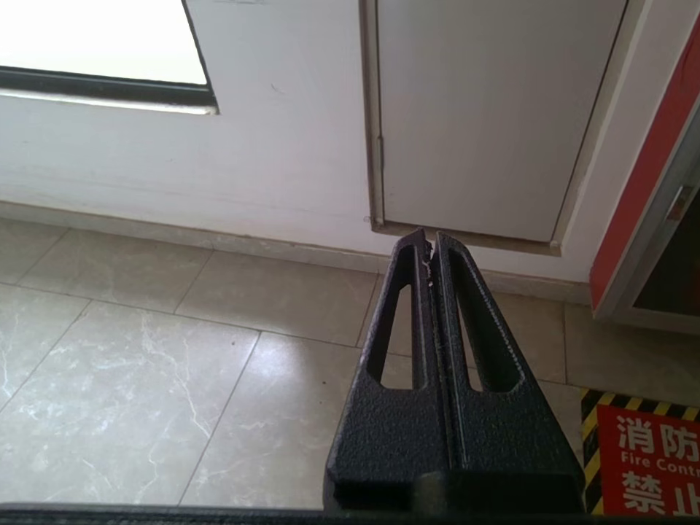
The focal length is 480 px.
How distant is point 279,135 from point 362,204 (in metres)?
0.296

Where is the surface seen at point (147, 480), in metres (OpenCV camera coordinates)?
(-0.487, 0.527, 1.165)

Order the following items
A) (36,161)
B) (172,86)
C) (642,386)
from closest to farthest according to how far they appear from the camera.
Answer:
(642,386), (172,86), (36,161)

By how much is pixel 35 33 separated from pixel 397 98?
3.327 ft

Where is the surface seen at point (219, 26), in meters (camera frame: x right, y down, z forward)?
(-0.300, -0.543, 1.114)

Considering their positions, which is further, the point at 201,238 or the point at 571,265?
the point at 201,238

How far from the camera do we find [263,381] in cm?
131.8

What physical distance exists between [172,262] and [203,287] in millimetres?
165

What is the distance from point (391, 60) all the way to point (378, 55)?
32 millimetres

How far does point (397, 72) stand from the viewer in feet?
3.630

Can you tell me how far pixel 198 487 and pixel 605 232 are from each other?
1212 millimetres

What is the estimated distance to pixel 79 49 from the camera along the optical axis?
1346 mm

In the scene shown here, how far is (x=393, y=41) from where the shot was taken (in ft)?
3.473

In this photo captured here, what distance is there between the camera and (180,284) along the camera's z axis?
1563 millimetres

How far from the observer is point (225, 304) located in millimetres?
1503

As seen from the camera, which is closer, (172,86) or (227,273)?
(172,86)

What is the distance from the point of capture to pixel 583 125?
107.0 centimetres

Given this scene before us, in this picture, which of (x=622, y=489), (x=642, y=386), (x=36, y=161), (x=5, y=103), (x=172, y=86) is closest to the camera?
(x=622, y=489)

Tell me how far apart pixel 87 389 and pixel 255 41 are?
3.371 feet

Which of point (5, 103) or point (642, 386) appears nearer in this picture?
point (642, 386)

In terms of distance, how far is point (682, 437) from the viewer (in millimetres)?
1105

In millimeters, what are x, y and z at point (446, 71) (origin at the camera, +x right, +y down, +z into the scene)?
(222, -439, 1073)

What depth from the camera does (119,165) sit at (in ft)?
4.971
